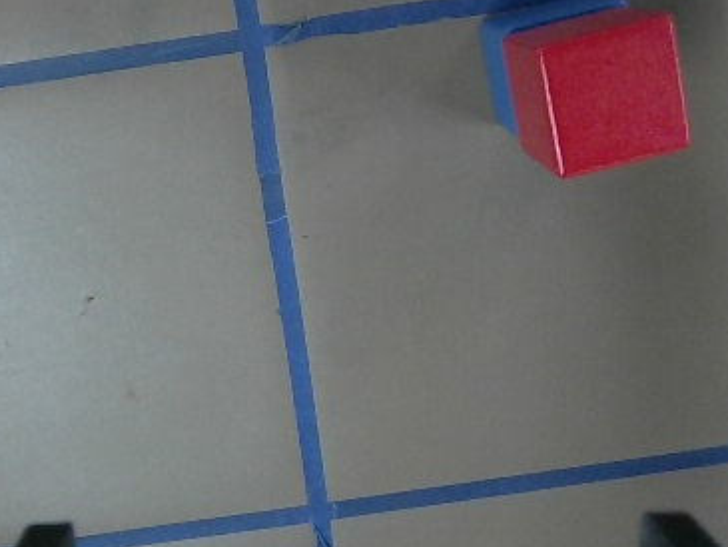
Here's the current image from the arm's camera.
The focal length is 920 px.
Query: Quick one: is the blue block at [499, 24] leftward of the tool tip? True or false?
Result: false
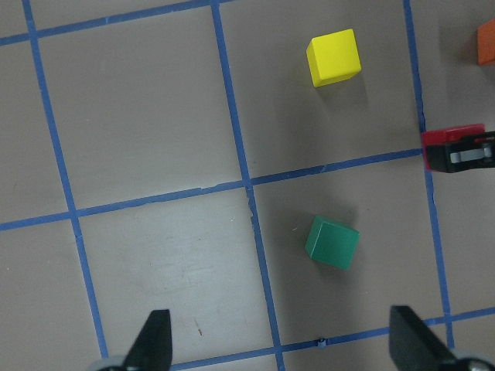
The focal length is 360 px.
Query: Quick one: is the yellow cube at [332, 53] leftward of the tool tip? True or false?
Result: false
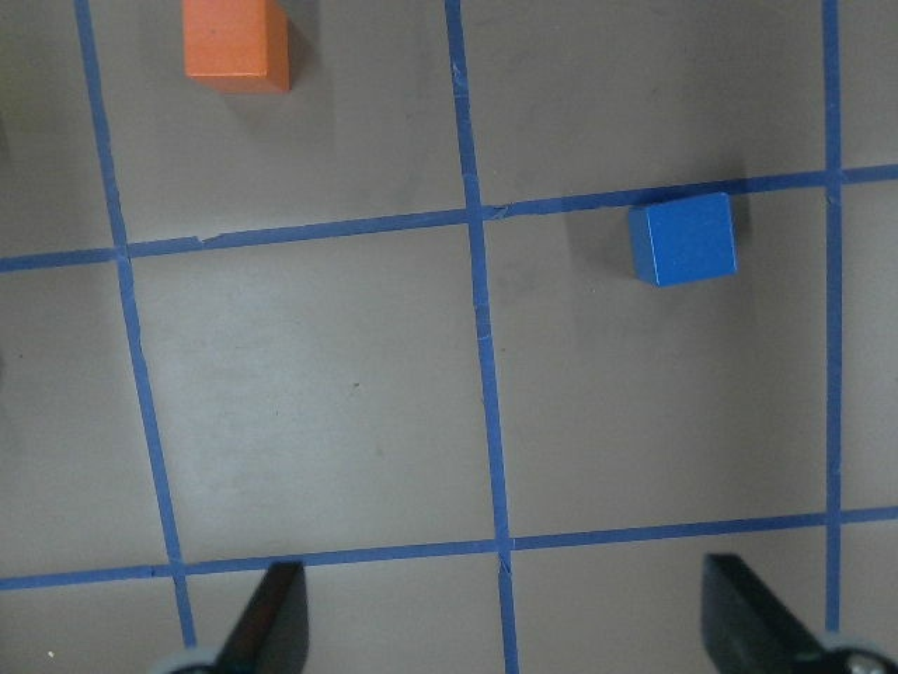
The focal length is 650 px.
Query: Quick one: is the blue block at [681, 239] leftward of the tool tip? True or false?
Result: false
